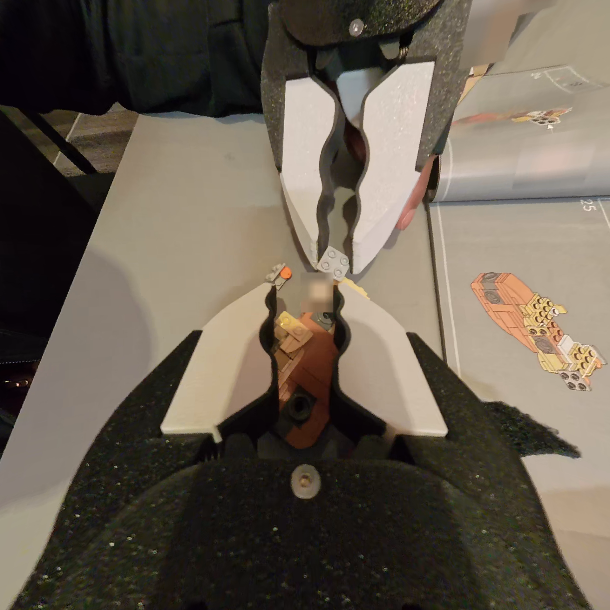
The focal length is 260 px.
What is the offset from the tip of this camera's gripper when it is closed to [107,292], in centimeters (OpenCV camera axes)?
(-15.2, 0.0, 5.3)

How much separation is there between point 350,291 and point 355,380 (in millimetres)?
51

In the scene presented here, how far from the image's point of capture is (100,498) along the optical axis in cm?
5.0

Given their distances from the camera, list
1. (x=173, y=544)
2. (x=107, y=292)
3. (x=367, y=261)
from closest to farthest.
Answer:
(x=173, y=544) < (x=367, y=261) < (x=107, y=292)

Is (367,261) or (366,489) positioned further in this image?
(367,261)

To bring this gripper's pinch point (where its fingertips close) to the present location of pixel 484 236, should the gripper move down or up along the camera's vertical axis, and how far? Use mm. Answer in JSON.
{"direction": "up", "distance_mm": 36}

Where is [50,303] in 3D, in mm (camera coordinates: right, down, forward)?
(-212, -1, 213)

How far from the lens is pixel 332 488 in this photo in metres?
0.049

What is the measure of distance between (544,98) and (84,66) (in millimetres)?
415

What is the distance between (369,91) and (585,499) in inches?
8.15

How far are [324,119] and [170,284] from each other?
0.150 metres

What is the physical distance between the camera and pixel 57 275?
0.219 metres

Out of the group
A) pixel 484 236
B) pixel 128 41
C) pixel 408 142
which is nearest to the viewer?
pixel 408 142

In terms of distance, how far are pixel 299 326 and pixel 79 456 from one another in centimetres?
15.4

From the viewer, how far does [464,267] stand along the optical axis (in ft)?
0.539

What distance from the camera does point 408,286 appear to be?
0.550 feet

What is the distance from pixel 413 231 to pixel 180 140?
242 mm

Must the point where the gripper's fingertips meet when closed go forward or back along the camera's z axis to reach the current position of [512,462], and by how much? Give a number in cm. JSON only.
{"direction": "back", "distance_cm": 8.7}

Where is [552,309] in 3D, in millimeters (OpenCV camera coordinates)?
(143, 3, 148)

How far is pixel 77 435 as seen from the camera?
0.517 ft

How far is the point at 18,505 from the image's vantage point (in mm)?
146

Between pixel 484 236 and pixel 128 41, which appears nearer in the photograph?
pixel 484 236

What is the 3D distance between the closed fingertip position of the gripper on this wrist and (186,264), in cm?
10.8

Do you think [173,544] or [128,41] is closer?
[173,544]

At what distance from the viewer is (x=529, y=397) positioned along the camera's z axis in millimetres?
133

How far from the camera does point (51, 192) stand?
23.0 cm

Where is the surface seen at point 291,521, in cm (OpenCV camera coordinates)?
(-0.2, 3.8, 4.5)
